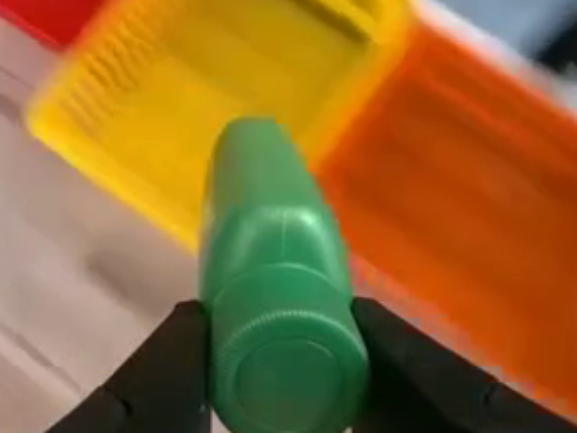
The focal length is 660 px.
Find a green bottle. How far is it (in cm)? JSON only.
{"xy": [274, 298], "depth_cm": 8.9}
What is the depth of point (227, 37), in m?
0.345
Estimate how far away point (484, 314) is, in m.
0.318
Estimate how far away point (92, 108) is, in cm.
31.8
